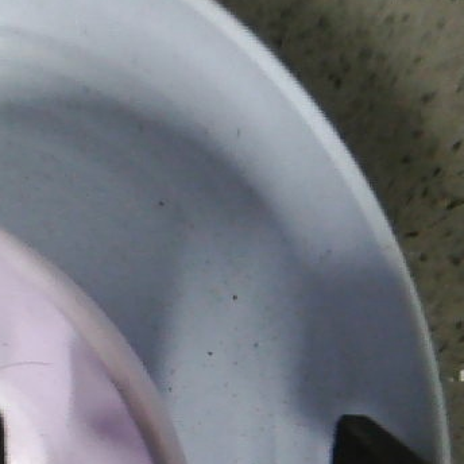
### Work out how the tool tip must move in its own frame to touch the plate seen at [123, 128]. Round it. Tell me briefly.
1 cm left, 5 cm up and 5 cm forward in the hand's frame.

